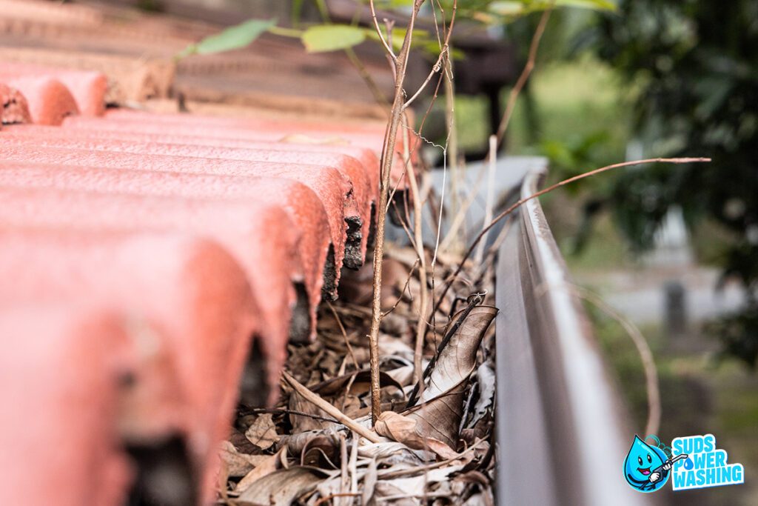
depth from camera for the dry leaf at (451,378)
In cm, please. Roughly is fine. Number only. 79
